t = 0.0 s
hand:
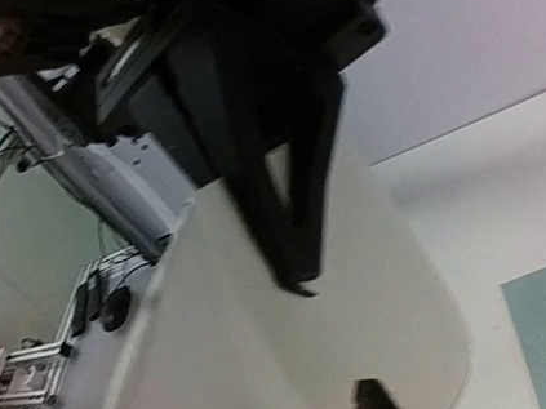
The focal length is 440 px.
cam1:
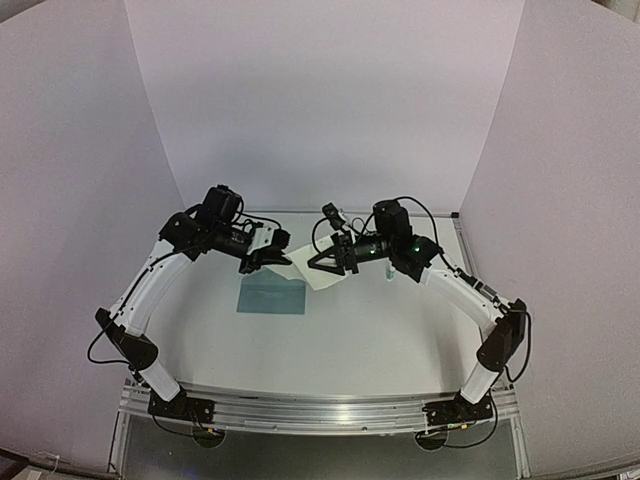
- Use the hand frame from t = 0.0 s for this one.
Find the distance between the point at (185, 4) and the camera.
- 13 cm
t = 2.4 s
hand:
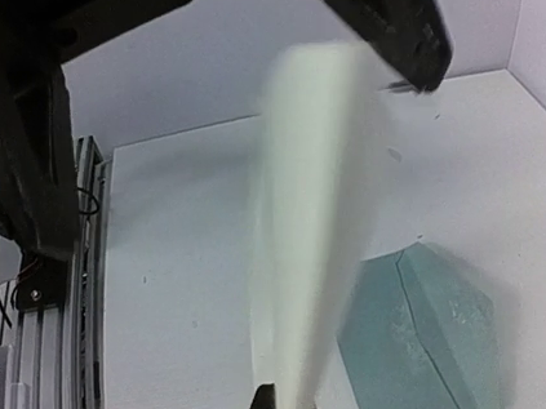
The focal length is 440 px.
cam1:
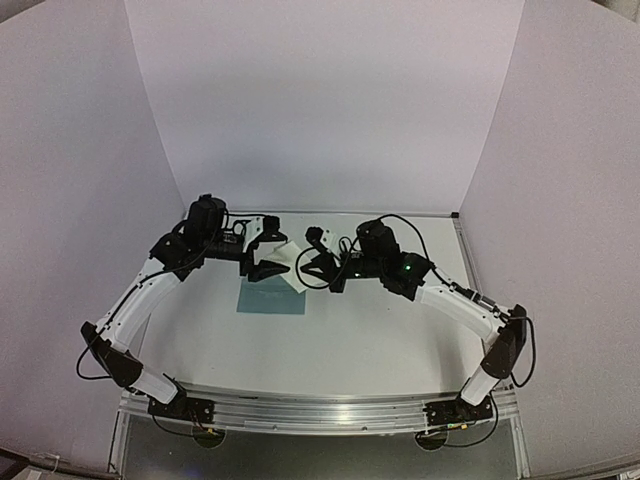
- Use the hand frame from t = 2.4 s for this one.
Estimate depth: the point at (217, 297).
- 49 cm
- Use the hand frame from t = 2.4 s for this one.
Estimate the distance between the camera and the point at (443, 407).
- 38 cm
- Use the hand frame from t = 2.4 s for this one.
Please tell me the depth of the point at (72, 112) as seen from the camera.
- 63 cm
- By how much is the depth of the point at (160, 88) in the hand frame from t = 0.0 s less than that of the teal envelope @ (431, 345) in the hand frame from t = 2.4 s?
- 29 cm
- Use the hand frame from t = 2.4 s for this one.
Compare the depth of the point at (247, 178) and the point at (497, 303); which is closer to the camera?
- the point at (497, 303)
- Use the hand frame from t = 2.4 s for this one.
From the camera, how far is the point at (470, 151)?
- 59 cm
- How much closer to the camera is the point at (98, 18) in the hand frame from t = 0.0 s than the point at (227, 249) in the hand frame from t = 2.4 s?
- 42 cm
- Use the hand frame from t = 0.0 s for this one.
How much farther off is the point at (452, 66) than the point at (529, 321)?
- 19 cm
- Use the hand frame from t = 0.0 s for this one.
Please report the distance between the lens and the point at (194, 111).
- 13 cm
